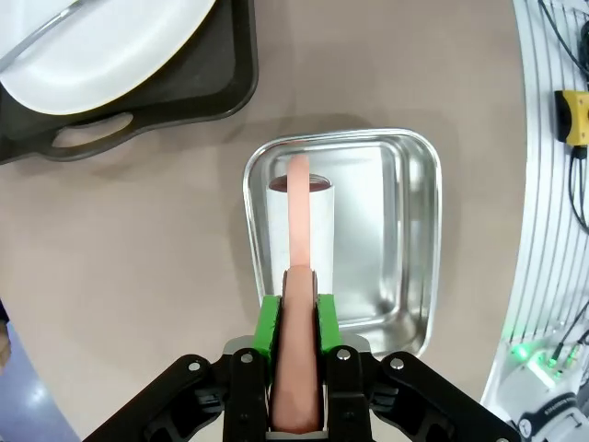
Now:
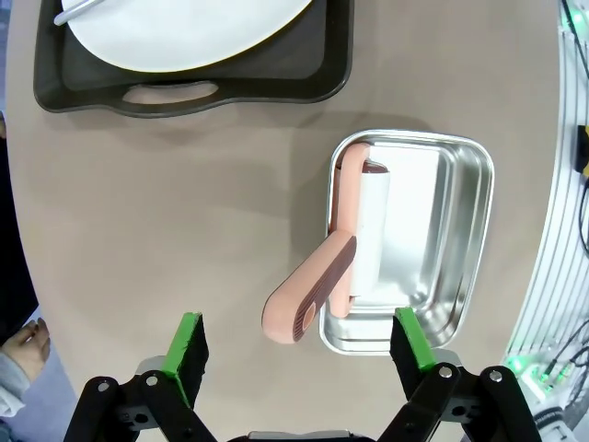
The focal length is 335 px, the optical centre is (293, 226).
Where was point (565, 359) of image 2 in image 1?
[573, 341]
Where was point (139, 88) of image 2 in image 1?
[66, 131]
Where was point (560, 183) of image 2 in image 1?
[543, 156]
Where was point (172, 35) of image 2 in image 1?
[84, 73]
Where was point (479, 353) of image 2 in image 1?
[466, 353]
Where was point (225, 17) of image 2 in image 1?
[129, 45]
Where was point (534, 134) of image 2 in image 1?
[493, 108]
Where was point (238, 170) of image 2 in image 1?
[170, 198]
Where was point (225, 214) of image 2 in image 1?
[166, 243]
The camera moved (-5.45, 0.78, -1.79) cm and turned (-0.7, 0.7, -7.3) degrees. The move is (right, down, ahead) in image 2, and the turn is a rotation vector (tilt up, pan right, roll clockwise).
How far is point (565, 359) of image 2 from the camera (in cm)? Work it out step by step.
Match in image 1: (573, 341)
Lens distortion: too large to triangulate
Depth by eye ≈ 48.1 cm
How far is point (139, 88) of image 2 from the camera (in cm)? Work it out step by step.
Match in image 1: (66, 131)
Lens distortion: too large to triangulate
Depth by eye ≈ 25.3 cm
